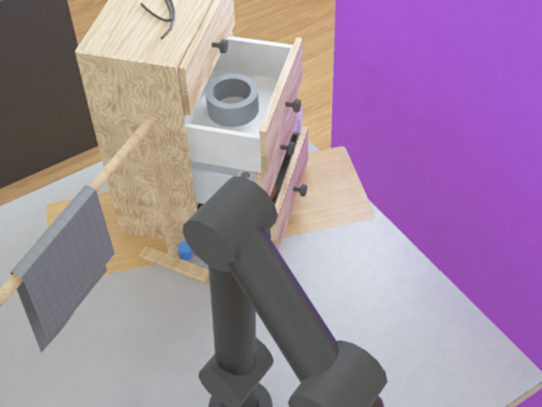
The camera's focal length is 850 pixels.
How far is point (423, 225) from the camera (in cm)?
219.3
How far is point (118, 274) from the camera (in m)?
1.75
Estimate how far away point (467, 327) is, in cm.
163.4
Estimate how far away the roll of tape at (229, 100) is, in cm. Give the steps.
Physical size ~ 10.0 cm
Opposite edges: (206, 102), (258, 98)
Size in pixels = sqrt((258 - 206)**2 + (102 - 98)**2) = 52 px
Depth = focal length * physical size / size in pixels = 850 * 10.0 / 52 = 163.5 cm
